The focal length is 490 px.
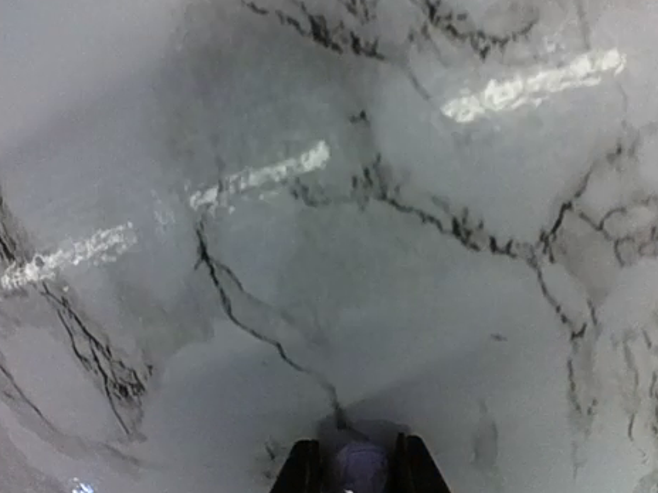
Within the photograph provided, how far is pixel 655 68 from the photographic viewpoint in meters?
0.068

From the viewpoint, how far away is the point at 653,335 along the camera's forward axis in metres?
0.082

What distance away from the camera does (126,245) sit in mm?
89

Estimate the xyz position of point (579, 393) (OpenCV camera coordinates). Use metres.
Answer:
(0.050, 0.031, 0.088)

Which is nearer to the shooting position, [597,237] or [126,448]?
[597,237]

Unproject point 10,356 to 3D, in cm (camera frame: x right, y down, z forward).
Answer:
(-8.0, 2.9, 10.3)

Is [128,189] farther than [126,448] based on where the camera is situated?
No

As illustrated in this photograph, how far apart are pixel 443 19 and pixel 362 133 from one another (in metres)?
0.023

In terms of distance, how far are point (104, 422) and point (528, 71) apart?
4.59 inches

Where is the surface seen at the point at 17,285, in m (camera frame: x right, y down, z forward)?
(-0.071, 0.010, 0.096)

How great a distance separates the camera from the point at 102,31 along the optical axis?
0.077m

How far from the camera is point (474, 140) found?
0.249ft

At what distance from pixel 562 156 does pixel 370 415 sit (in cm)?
6.1

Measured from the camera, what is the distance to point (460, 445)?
9.4 centimetres

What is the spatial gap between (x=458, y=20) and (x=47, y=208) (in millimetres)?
86

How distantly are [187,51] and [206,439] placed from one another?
0.080 meters

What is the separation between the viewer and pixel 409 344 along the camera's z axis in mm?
88

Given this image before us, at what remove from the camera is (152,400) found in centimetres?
10.0

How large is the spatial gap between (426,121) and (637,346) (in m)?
0.062

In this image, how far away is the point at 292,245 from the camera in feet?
0.279
